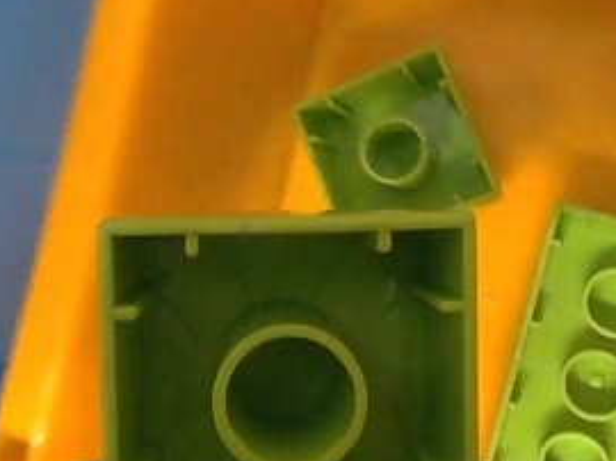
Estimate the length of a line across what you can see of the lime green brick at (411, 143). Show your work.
Physical size ≈ 3.1 cm
Opposite edges: (321, 182), (468, 120)
Size in the image = √((468 - 321)² + (182 - 120)²) = 160 px
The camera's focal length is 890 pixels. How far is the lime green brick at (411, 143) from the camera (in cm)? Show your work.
Distance from the camera = focal length · physical size / size in the image = 890 · 3.1 / 160 = 17.2 cm
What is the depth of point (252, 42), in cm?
16.6
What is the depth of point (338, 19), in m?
0.199
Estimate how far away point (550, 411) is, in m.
0.171
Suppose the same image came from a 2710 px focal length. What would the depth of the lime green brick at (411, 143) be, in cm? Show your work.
Distance from the camera = focal length · physical size / size in the image = 2710 · 3.1 / 160 = 52.5 cm
